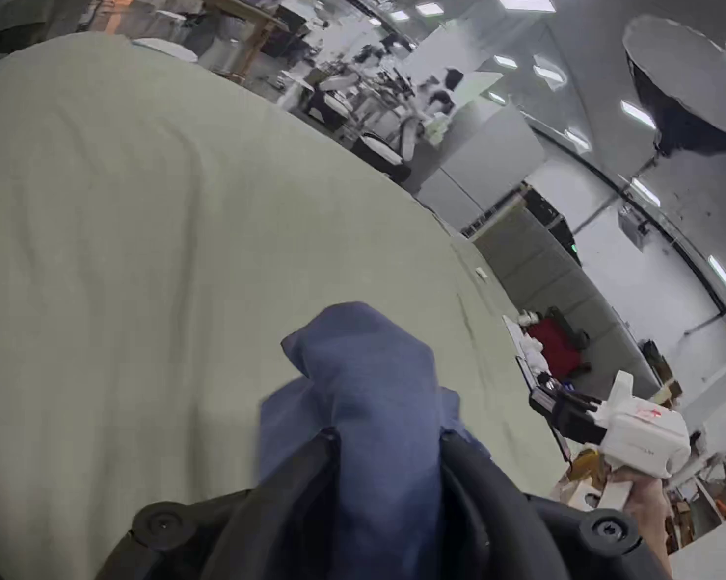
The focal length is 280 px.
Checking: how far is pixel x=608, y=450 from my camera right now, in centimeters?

20.1cm

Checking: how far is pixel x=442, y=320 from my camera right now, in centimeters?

53.2cm

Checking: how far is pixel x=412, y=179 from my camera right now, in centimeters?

342.4cm

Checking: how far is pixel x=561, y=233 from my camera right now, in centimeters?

364.8cm

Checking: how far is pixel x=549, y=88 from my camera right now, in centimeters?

519.1cm

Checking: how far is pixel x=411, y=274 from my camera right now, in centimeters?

57.7cm

